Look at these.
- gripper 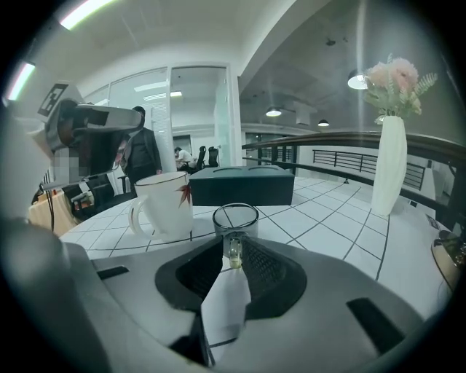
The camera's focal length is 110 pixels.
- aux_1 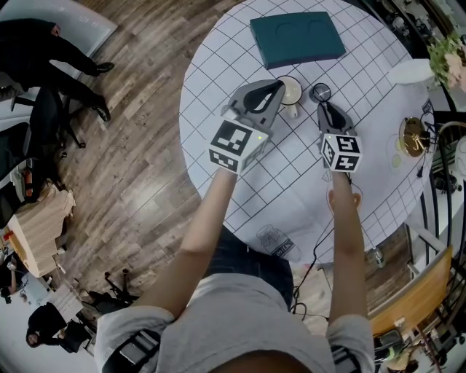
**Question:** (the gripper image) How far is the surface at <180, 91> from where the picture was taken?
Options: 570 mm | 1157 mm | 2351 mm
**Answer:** 2351 mm

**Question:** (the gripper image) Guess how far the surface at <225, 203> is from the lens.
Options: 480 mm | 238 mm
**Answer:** 238 mm

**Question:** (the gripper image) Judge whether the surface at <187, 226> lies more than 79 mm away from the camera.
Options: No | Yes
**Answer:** Yes

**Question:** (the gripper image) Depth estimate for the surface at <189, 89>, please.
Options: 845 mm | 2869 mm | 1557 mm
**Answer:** 2869 mm

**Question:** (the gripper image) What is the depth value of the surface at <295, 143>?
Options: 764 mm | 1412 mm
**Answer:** 764 mm

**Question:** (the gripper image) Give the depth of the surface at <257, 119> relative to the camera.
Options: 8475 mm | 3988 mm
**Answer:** 3988 mm

